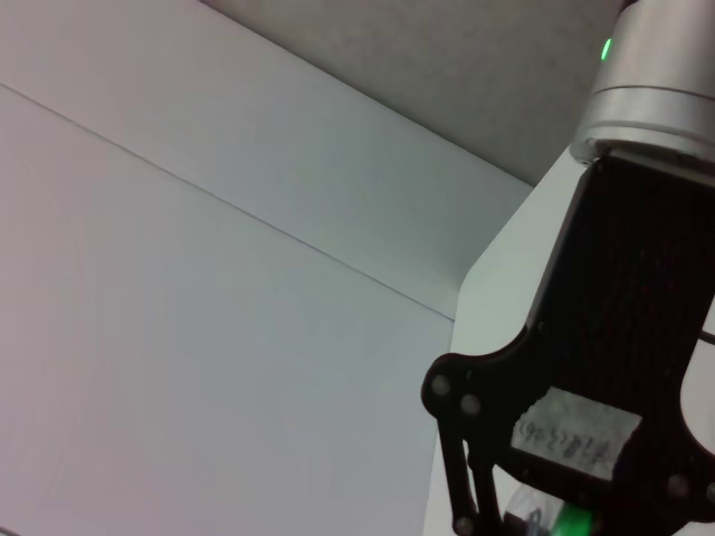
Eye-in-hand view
<question>Find the depth of the spot at (43, 113). Use centimeters. Digits only.</question>
<answer>77.8</answer>
<question>So how far away from us is the spot at (260, 151) in this picture, in centimeters? Digits only.</question>
<answer>89.7</answer>
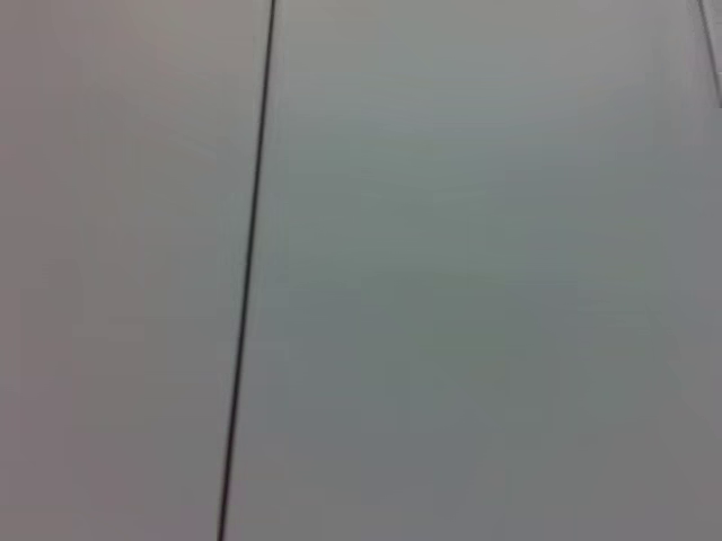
<question>Find the depth of the spot at (134, 424). Use centimeters. Digits only.</question>
<answer>40.0</answer>
<question>So how far away from us is the spot at (188, 307) in this picture, in centimeters? Digits only.</question>
<answer>43.0</answer>
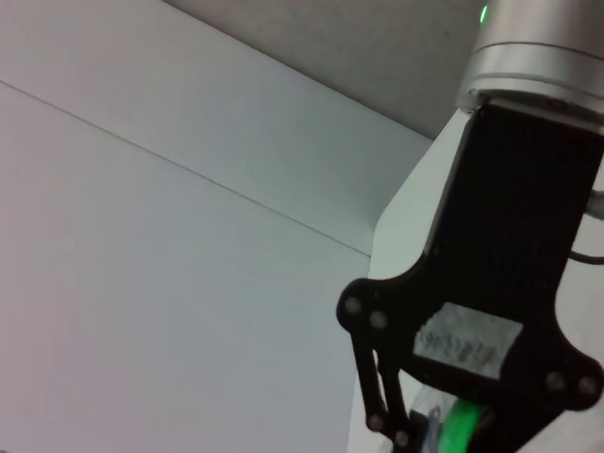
<question>Find the depth of the spot at (405, 226). Use centimeters. Digits only.</question>
<answer>75.6</answer>
<question>So how far away from us is the spot at (264, 391) in this picture, in centimeters? Digits only.</question>
<answer>62.8</answer>
